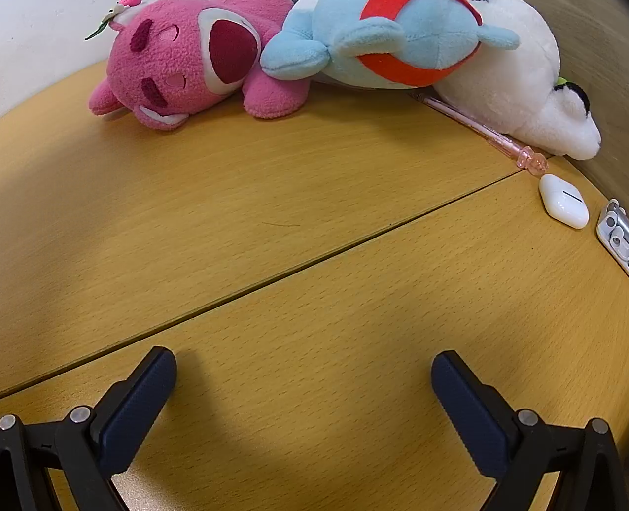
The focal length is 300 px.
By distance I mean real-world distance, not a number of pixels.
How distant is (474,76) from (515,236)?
0.131 meters

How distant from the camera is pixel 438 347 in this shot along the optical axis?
0.121 meters

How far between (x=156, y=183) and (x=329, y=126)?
0.138 meters

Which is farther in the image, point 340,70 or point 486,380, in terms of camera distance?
point 340,70

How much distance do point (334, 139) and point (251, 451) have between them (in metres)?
0.204

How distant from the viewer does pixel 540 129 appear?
19.3 centimetres

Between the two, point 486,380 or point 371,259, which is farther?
point 371,259

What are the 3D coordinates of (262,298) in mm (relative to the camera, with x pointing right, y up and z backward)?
(-23, -20, -135)

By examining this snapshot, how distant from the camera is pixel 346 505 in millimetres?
82

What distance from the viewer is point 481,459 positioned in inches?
2.42

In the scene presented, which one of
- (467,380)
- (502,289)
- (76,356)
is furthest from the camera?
(502,289)

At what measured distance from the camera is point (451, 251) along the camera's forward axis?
0.505 ft

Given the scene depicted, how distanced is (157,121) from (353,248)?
0.606ft

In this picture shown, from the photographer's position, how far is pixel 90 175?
19.5cm

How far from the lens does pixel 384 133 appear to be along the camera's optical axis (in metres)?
0.225

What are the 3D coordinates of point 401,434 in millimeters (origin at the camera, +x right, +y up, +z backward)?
(35, -69, -99)

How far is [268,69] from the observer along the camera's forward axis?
184mm

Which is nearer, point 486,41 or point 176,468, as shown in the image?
point 176,468

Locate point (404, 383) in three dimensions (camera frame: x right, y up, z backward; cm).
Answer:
(3.7, -5.2, -11.2)

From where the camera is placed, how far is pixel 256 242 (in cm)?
15.5

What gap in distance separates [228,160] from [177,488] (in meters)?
0.195

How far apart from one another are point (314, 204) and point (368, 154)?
2.59 inches

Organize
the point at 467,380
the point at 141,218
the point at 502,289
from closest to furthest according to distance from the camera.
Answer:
the point at 467,380 → the point at 502,289 → the point at 141,218
